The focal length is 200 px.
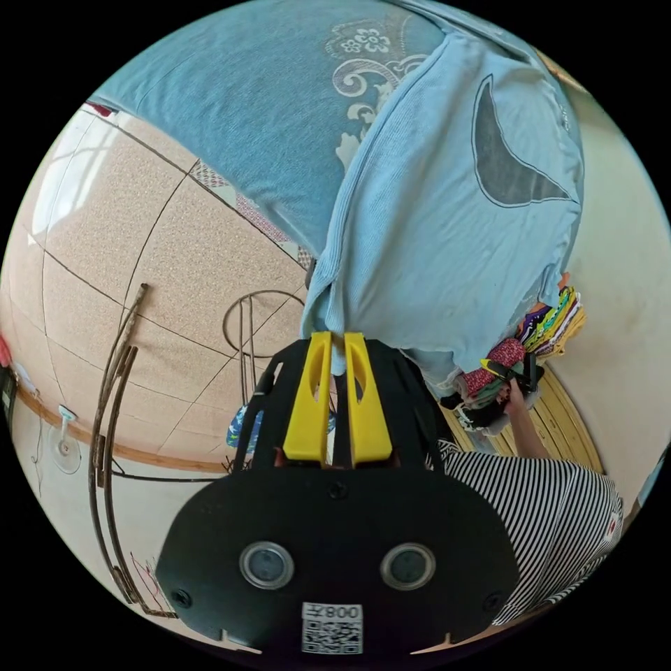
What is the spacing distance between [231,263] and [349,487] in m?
0.95

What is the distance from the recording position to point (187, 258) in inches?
25.48

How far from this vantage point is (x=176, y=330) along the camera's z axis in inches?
33.48

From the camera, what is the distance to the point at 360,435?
6.9 centimetres

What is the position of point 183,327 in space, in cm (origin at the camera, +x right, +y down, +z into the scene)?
(-83.9, -8.1, 85.9)

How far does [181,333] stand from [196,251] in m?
0.49

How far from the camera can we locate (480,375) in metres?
0.87

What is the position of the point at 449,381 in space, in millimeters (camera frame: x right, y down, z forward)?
(577, 207, 927)

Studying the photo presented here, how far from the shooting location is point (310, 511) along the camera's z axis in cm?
4.2

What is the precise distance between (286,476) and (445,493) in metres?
0.05

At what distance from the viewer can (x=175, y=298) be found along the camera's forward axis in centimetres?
73.6

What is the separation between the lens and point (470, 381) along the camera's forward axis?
88.1 cm

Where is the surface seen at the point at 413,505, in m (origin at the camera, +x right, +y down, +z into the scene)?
(0.022, 0.047, 0.043)

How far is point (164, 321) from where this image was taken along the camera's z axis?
2.569 ft

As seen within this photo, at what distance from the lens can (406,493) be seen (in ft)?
0.15

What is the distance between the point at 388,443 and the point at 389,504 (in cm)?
2.4

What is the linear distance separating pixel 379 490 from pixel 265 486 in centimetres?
3.4
